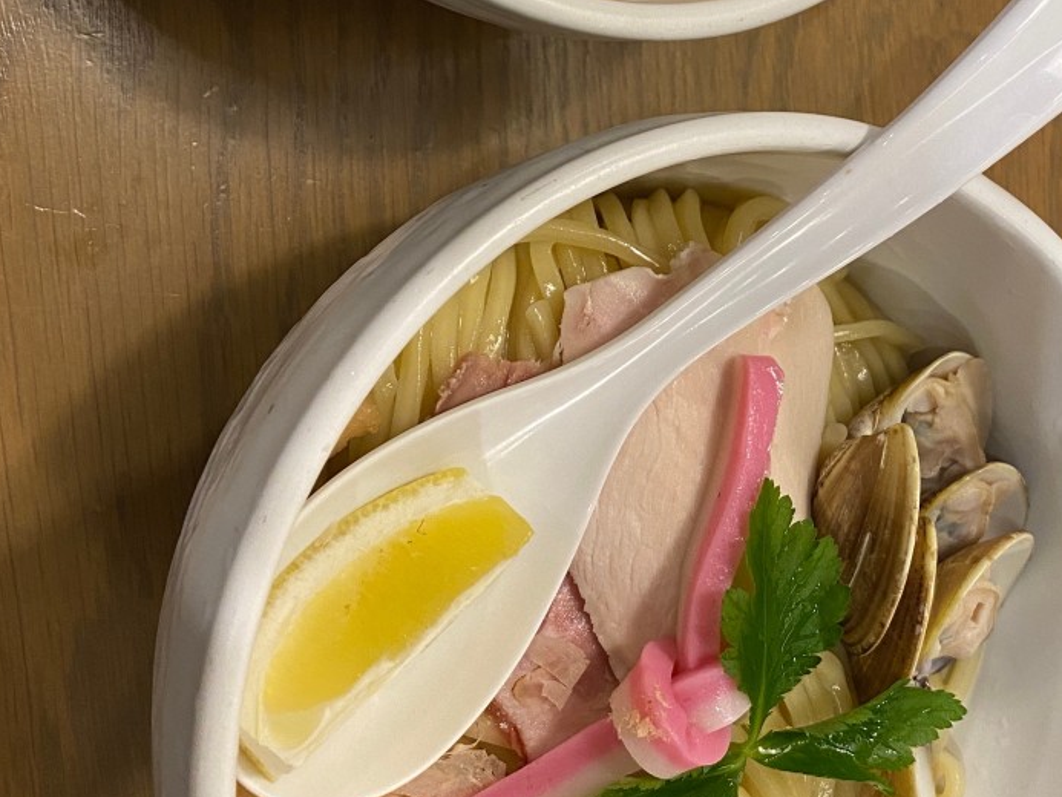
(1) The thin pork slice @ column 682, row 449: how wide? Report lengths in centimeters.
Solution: 4.5
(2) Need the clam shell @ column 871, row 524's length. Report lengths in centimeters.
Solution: 3.5
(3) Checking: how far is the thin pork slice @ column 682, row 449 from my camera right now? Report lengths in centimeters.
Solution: 34.3
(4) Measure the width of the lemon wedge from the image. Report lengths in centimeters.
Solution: 2.1
